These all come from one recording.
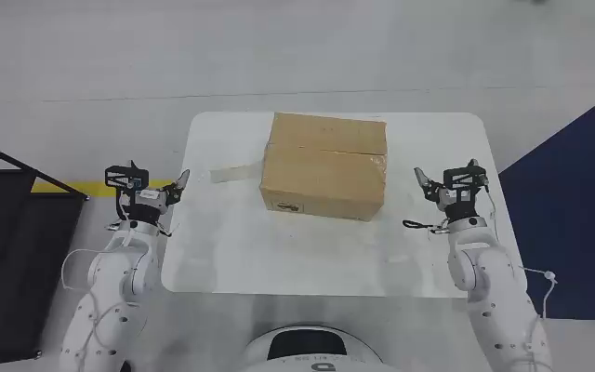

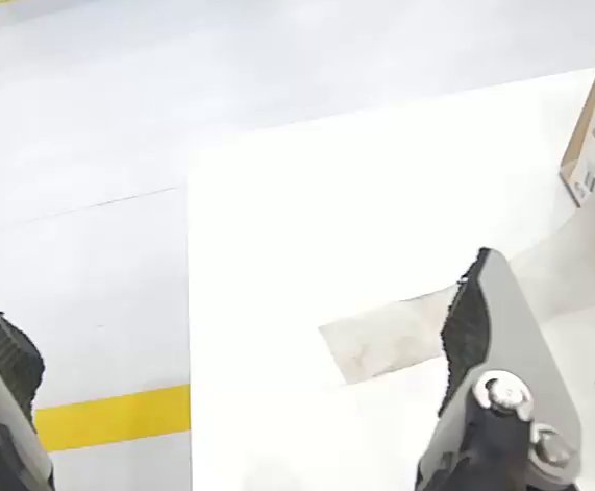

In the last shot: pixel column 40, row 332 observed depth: 1.13m
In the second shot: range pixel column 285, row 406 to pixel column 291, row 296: 0.08m
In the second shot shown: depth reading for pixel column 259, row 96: 1.58m
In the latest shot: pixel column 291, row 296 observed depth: 0.38m
